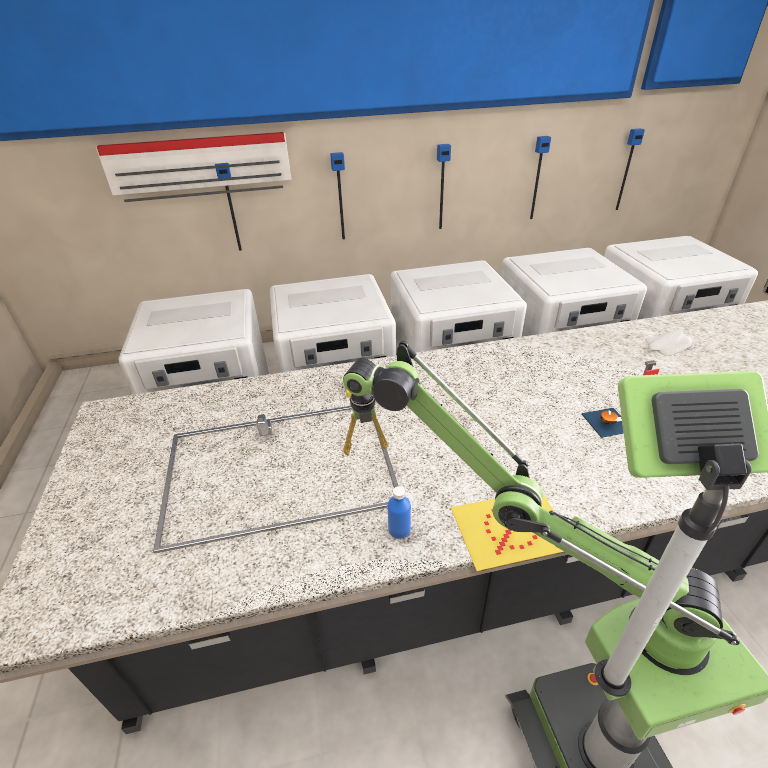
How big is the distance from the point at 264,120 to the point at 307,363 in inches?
74.15

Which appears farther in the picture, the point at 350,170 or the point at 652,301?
the point at 350,170

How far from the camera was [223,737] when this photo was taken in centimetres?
210.2

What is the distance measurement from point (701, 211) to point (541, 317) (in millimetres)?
2973

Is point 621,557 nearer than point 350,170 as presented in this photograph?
Yes

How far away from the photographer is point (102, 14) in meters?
2.95

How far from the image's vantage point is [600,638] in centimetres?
137.4

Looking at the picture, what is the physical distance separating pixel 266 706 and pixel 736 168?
227.59 inches

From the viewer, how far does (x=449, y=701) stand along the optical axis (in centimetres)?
218.7

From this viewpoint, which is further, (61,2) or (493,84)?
(493,84)

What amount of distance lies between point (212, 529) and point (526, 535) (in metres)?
1.17

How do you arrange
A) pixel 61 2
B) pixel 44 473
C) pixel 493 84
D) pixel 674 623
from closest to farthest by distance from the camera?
pixel 674 623
pixel 61 2
pixel 44 473
pixel 493 84

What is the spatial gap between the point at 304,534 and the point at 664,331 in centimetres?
238.0

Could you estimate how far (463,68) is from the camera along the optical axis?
3.54m

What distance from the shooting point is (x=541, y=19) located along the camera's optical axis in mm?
3468

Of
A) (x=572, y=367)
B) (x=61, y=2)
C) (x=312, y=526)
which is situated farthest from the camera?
(x=61, y=2)

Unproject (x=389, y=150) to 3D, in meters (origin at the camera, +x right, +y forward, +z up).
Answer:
(0.044, 3.879, 1.854)

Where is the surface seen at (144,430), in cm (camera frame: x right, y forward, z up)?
(-113.3, 231.0, -22.0)

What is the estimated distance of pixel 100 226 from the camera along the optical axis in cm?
374.7

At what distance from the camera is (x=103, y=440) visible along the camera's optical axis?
7.424 ft

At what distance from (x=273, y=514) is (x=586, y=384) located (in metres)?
1.66

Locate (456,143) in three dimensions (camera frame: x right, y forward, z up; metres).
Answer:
(0.588, 3.959, 1.949)

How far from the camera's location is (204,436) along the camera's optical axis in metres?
2.27
